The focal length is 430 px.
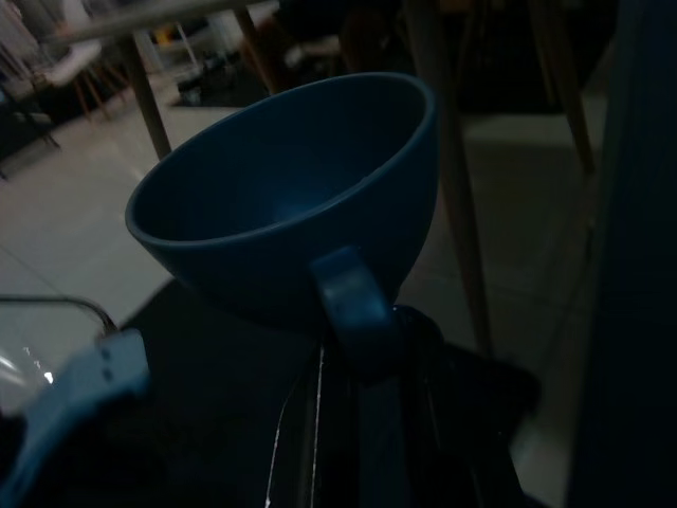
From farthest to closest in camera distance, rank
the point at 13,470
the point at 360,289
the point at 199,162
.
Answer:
the point at 13,470, the point at 199,162, the point at 360,289

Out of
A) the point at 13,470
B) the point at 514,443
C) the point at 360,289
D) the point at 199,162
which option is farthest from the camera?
the point at 514,443

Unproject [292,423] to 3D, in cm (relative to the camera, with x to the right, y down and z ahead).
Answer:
(-0.8, 3.0, 7.2)

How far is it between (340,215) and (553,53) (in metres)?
1.012

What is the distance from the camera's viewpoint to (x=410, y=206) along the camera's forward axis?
0.101m

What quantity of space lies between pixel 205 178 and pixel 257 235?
0.087 m

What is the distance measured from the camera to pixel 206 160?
0.531ft

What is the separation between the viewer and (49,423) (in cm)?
27.2

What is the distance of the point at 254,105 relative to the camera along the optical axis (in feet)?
0.543

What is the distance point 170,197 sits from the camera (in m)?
0.146

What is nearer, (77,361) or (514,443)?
(77,361)

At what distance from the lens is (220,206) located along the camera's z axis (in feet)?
0.542

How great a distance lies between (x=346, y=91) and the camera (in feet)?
0.511

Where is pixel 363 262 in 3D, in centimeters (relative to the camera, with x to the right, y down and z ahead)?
(0.5, 0.3, 8.8)

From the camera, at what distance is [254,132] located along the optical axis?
6.65 inches

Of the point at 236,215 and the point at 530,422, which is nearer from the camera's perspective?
the point at 236,215

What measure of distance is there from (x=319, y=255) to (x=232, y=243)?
1.8 centimetres

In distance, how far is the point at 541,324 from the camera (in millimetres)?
826

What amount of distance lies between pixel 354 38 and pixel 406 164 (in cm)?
124.9

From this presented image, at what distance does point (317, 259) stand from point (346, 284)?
0.010 meters

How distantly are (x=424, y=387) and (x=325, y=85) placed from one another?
12.1 cm

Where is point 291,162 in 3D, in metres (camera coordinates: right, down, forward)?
(-0.020, -0.035, 0.176)

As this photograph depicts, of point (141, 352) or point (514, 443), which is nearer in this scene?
point (141, 352)
